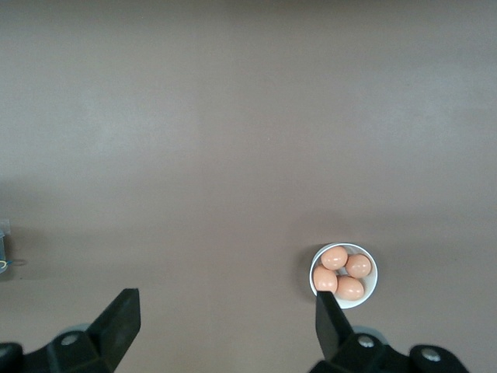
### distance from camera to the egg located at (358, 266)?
Roughly 0.515 m from the viewpoint.

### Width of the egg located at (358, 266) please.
Best guess: 0.041 m.

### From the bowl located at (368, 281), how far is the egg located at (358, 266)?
Best guess: 0.041 m.

